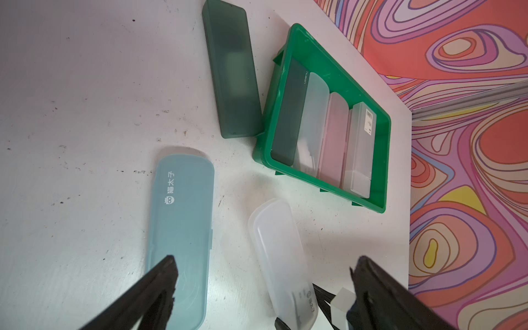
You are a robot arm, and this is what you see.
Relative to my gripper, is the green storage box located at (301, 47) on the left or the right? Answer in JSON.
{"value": "right"}

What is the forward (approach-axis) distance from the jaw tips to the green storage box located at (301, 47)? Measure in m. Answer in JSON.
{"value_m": 0.344}

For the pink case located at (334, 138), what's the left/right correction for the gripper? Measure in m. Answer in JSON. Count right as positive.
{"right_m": 0.159}

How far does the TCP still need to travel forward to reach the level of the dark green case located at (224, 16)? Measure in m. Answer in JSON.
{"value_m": 0.290}

